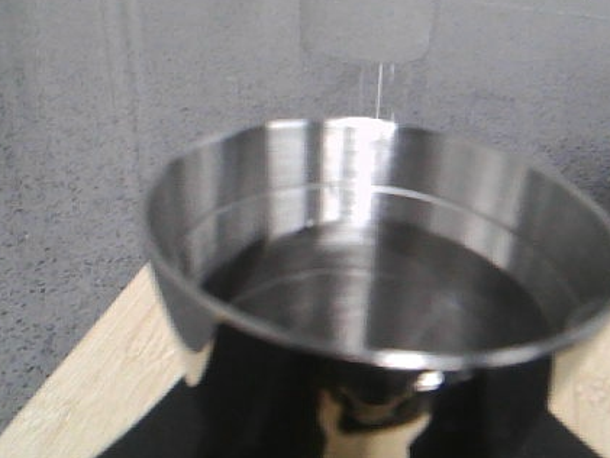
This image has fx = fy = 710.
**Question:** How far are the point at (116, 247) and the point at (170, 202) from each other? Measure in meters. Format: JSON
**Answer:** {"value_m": 0.254}

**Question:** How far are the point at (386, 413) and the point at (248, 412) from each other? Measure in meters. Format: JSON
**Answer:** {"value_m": 0.014}

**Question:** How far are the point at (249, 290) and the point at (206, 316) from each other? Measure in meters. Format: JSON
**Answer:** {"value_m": 0.056}

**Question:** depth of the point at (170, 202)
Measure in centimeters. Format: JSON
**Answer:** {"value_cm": 10.7}

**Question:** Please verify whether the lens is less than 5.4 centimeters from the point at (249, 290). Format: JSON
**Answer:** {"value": false}

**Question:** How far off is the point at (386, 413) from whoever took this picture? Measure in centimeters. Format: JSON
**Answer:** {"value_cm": 6.7}

